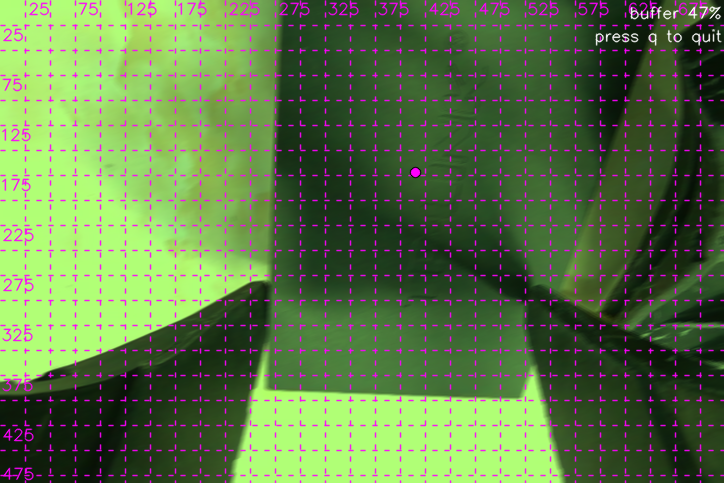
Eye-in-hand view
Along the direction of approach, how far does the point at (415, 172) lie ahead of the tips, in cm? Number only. 1.7
